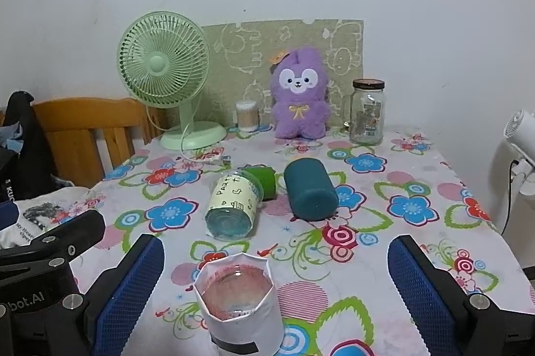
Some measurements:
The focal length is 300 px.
(1) Would pushing the green fan to the right, as seen from the camera, move it toward the teal bottle seen at column 309, row 188?
Solution: yes
(2) Looking from the camera, should the label 'the teal bottle seen at column 309, row 188 is on the left of the green fan' be rejected?
Solution: yes
(3) Suppose the teal bottle seen at column 309, row 188 and the green fan were shifted, keeping their distances from the camera, so it looked straight through both. Which would be at the back, the green fan or the teal bottle seen at column 309, row 188?
Solution: the green fan
